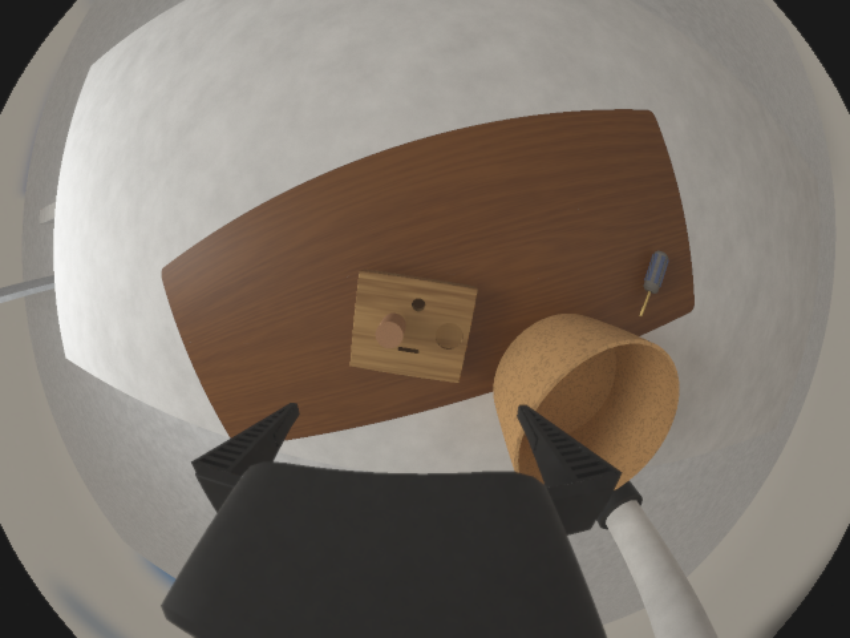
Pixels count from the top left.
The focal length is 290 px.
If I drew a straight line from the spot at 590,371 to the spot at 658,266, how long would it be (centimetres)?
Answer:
~14.6 centimeters.
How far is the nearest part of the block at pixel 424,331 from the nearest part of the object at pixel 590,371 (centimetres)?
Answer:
~4.0 centimeters.
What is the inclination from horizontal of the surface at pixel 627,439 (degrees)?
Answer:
~88 deg.
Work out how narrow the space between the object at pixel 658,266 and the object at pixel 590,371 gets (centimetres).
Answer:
~4.2 centimeters.
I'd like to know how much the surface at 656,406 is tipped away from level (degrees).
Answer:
~88 deg.
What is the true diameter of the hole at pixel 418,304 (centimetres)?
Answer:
~1.2 centimeters.
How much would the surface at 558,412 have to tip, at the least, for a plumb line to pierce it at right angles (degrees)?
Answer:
~0 deg.
